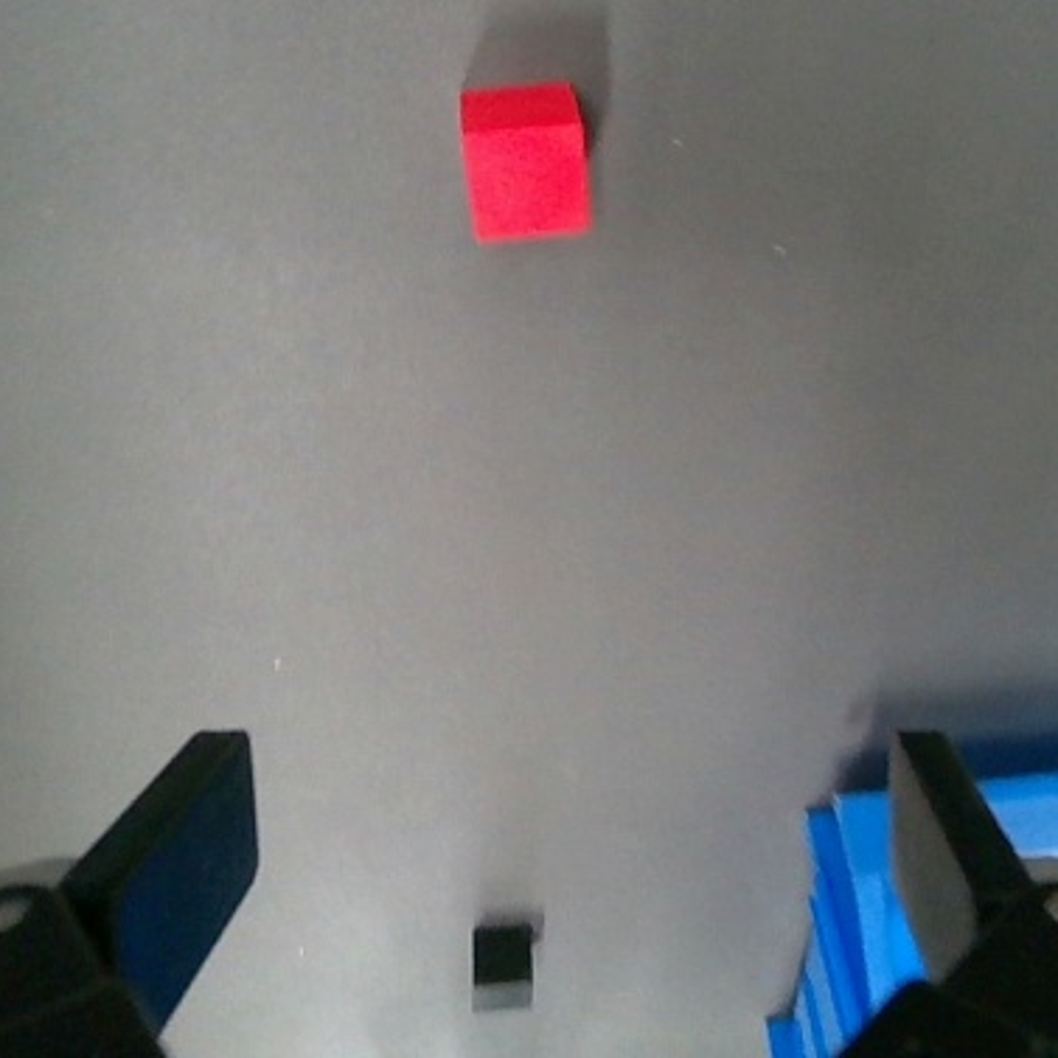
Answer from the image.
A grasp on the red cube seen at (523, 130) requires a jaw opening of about 0.03 meters.
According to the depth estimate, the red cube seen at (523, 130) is 0.31 meters from the camera.
